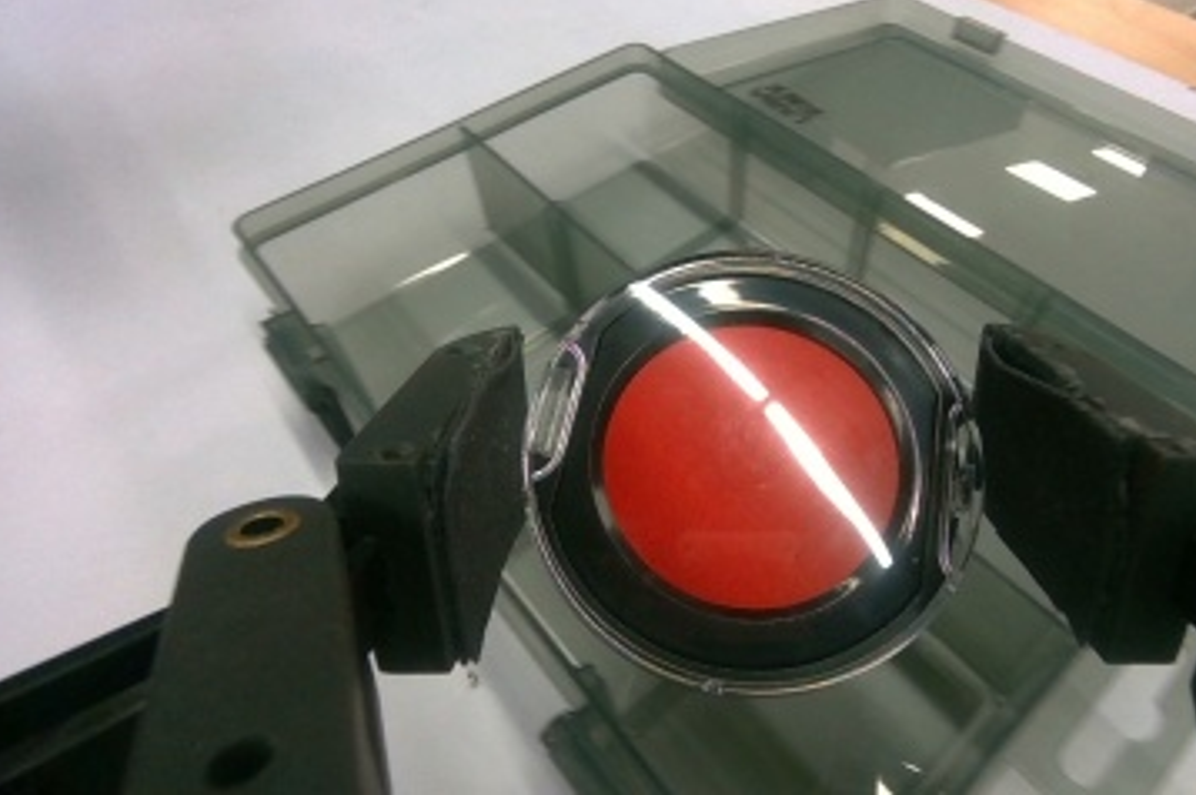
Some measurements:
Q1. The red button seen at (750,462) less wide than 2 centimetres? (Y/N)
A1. N

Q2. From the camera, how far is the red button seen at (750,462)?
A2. Somewhere near 90 millimetres.

